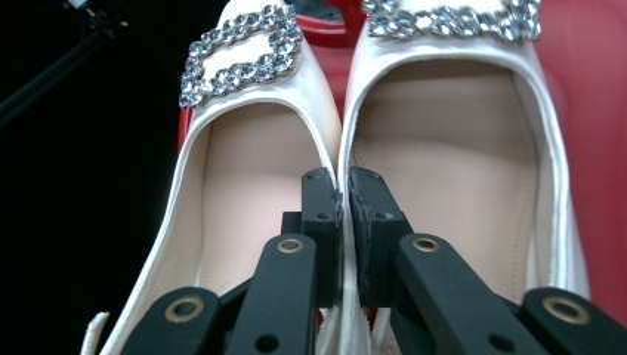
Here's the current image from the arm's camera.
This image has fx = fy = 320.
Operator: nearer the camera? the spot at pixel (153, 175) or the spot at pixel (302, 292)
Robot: spot at pixel (302, 292)
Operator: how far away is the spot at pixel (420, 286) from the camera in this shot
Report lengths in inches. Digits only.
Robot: 2.4
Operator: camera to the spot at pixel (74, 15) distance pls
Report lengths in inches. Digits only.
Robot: 39.0
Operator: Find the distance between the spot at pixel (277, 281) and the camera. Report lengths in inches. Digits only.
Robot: 2.4
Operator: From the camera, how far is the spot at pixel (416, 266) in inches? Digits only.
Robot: 2.5
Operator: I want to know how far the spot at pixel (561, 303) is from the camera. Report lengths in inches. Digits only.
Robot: 2.2
